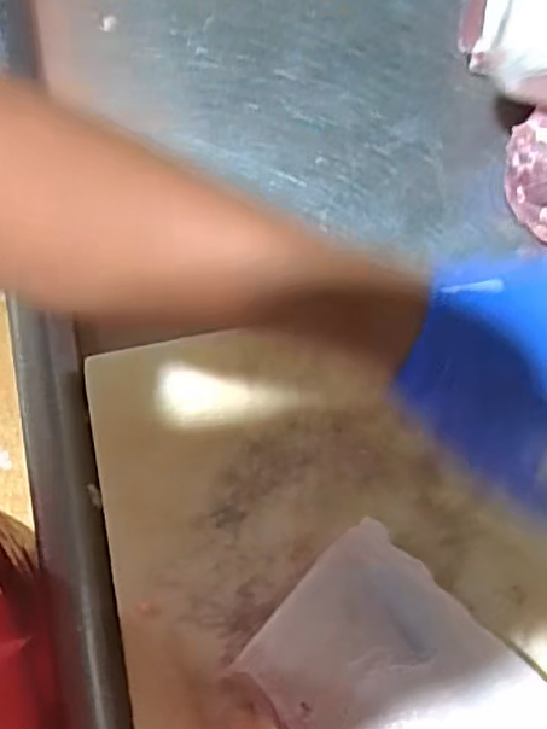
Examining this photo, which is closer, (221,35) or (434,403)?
(434,403)

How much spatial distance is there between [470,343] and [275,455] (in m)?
0.24

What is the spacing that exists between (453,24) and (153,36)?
24.6 centimetres

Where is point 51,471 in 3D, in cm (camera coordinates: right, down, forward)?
(-15.4, 7.5, 53.4)

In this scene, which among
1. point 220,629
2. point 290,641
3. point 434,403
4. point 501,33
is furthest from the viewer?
point 501,33

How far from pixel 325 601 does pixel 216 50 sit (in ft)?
1.47

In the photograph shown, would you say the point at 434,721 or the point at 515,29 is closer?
the point at 434,721

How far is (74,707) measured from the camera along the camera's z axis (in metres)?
0.50

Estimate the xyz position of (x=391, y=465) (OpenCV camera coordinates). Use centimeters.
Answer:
(8.0, 6.9, 52.1)

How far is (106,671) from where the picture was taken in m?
0.50

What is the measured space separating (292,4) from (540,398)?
47.2 centimetres

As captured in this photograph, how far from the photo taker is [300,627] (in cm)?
43.6

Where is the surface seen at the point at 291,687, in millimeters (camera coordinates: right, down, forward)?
(10, 184, 432)

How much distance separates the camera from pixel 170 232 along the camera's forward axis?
0.978ft

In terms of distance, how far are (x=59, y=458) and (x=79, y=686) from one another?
5.99 inches

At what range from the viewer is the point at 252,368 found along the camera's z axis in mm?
539

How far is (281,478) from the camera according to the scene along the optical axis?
1.700ft

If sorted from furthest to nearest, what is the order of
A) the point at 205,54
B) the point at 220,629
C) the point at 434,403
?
the point at 205,54
the point at 220,629
the point at 434,403

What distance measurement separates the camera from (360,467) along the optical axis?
522mm

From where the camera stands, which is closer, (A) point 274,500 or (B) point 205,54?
(A) point 274,500

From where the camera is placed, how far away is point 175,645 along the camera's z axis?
19.31 inches

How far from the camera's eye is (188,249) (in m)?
0.30

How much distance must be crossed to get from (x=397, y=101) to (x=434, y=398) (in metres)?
0.39
